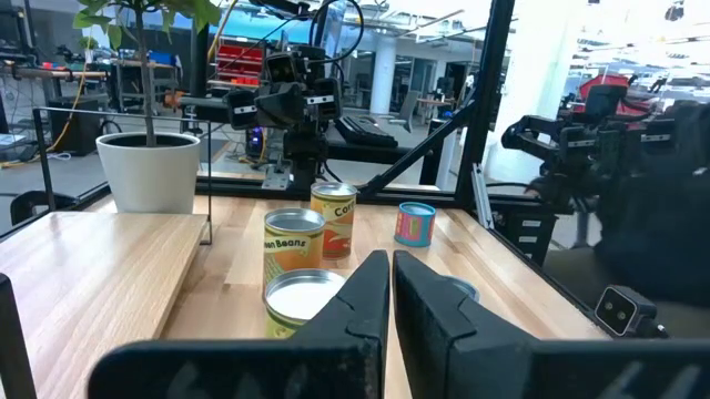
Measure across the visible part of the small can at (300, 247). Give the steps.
Actual size ≈ 6.1 cm
Opposite edges: (264, 247), (322, 248)
Size in the image = √((322 - 264)² + (248 - 247)²) = 58 px
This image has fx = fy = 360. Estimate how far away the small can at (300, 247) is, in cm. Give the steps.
Depth = focal length · actual size / size in the image = 360 · 6.1 / 58 = 37.9 cm
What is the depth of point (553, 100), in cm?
362.2
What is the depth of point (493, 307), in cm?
45.6
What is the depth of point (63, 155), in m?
3.86
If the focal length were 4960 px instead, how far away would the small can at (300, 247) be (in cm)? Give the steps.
Depth = focal length · actual size / size in the image = 4960 · 6.1 / 58 = 521.7 cm
